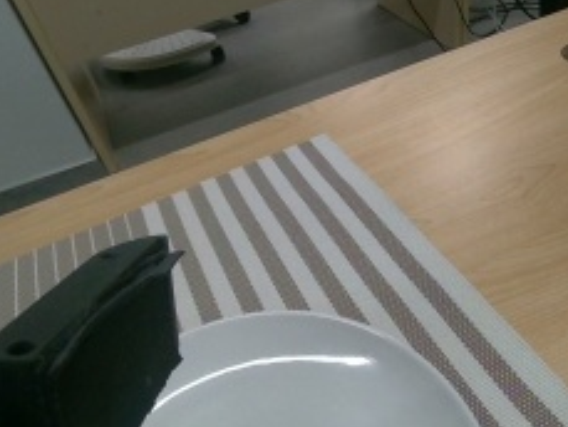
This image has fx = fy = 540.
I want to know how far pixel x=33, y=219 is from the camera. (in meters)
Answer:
0.420
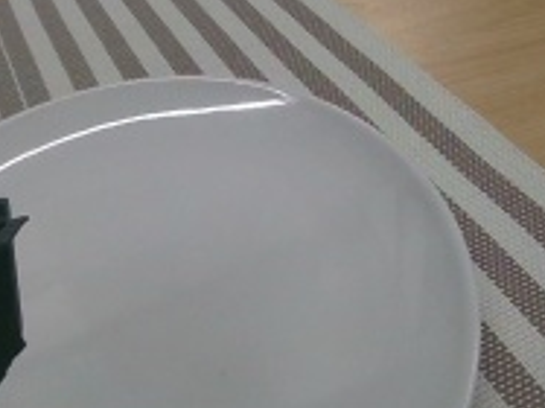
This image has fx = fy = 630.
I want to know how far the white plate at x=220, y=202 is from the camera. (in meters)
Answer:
0.225
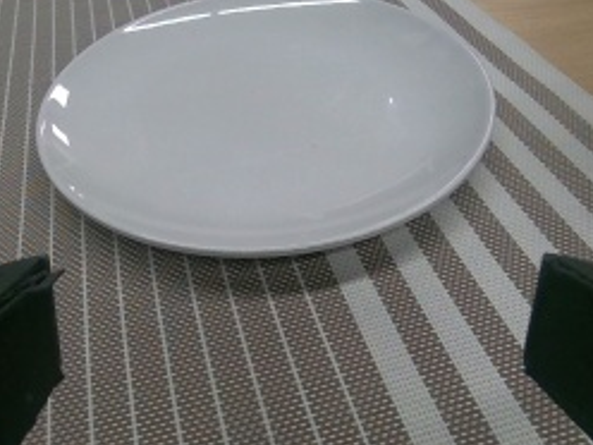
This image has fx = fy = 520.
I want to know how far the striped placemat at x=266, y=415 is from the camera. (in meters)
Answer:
0.151
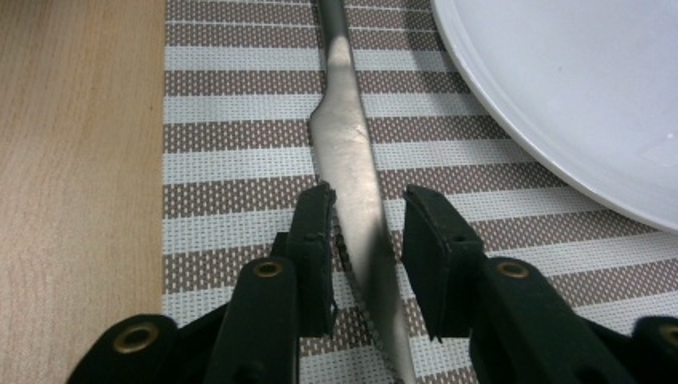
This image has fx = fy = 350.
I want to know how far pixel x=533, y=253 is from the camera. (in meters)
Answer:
0.126
